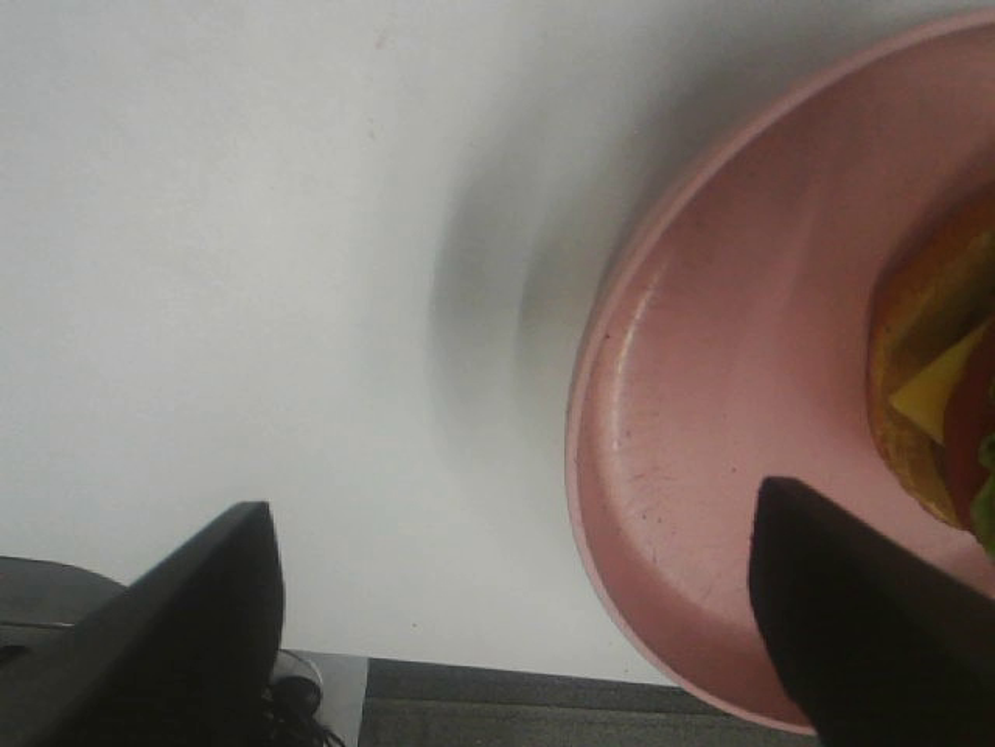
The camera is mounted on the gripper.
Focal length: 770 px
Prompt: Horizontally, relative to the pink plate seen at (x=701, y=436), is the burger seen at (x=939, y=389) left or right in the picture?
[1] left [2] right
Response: [2]

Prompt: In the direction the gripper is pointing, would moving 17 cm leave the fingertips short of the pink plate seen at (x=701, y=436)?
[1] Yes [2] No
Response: [2]

